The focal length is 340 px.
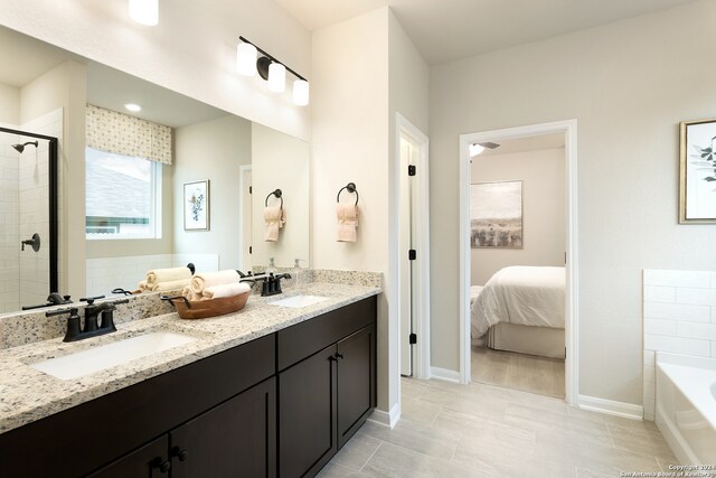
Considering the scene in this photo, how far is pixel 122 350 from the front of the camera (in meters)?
1.30

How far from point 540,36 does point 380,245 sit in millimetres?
2022

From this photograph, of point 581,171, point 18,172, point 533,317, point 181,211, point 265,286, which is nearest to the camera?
point 18,172

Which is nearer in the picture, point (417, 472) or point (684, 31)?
point (417, 472)

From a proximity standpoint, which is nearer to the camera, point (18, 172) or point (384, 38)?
point (18, 172)

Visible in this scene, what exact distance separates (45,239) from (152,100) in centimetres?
75

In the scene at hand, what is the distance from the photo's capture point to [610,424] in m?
2.30

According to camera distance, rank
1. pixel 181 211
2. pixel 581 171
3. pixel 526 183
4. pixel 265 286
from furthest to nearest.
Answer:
pixel 526 183 > pixel 581 171 > pixel 265 286 > pixel 181 211

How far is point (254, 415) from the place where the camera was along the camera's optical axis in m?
1.36

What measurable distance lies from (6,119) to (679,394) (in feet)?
11.1

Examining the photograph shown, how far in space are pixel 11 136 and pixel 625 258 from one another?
3359mm

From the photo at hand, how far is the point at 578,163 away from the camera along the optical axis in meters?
2.52

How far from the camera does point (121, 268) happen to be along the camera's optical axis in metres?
1.52

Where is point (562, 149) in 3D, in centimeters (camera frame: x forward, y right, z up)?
(546, 326, 143)

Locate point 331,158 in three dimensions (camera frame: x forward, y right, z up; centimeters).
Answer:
(248, -19, 58)

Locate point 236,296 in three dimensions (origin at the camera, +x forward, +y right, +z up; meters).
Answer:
(1.63, -0.58, -0.27)

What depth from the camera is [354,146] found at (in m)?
2.38

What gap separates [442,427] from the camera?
7.45 ft

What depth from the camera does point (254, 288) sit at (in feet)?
6.98

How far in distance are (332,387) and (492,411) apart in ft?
4.39

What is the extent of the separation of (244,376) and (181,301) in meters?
0.47

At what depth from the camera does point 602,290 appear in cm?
247

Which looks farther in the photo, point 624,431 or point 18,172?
point 624,431
